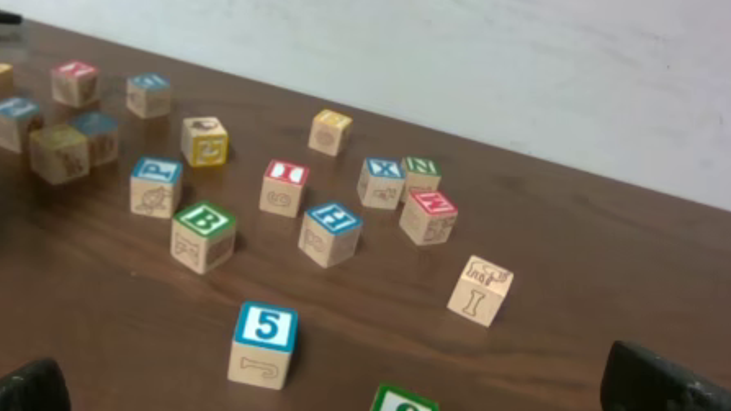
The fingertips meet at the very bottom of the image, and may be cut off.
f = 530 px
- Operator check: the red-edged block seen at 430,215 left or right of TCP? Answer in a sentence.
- For the red-edged block seen at 430,215, it's right.
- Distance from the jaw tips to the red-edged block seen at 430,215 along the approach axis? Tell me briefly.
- Close to 28.7 cm.
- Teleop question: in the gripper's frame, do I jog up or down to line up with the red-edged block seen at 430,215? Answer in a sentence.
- It's down in the gripper's frame.
